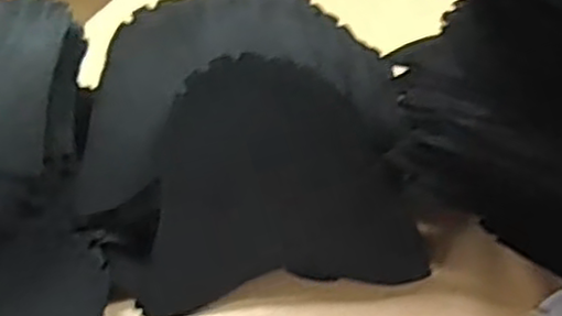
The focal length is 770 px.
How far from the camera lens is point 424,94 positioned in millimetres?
631

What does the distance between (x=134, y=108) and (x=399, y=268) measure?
284 mm

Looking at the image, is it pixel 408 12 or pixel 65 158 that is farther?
pixel 408 12

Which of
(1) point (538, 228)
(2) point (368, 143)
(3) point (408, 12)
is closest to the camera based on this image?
(1) point (538, 228)

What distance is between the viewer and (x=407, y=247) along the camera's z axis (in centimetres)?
68.8

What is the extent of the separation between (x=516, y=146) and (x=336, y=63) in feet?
0.757

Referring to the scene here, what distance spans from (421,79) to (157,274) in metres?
0.291

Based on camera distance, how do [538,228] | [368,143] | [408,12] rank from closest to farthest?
[538,228] < [368,143] < [408,12]

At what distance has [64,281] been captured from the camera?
70.3 cm

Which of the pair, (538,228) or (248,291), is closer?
(538,228)

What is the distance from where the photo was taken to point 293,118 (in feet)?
2.288

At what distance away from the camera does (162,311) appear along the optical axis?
695 mm

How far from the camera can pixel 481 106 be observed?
0.586 meters

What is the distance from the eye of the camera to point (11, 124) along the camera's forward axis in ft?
2.313

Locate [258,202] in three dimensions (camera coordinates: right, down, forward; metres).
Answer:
(-0.020, 0.040, 0.708)

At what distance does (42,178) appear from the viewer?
704 mm

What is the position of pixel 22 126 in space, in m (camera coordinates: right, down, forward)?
(-0.231, -0.029, 0.704)

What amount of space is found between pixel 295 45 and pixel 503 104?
0.783 ft

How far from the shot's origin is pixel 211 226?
706mm

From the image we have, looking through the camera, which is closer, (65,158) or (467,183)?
(467,183)

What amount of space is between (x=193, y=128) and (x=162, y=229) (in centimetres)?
9.6

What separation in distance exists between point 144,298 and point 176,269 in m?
0.038

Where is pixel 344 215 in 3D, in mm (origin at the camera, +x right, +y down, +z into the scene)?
(57, 52, 698)
